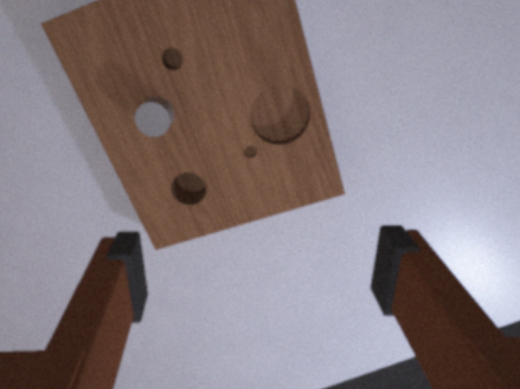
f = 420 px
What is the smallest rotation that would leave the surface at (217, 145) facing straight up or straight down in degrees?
0 degrees.

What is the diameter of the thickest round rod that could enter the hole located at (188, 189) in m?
0.033 meters.

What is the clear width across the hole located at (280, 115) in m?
0.051 meters.

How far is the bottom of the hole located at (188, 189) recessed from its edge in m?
0.032 meters.

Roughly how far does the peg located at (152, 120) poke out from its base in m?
0.022 meters.

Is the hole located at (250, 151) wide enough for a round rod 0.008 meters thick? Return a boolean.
True

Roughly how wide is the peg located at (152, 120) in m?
0.028 meters.

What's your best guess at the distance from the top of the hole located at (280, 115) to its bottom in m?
0.012 meters.

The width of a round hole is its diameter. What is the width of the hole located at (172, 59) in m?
0.017 meters.

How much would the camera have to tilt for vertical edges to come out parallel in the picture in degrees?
65 degrees.

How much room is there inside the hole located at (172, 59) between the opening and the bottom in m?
0.018 meters.

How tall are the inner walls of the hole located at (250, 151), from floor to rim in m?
0.006 meters.

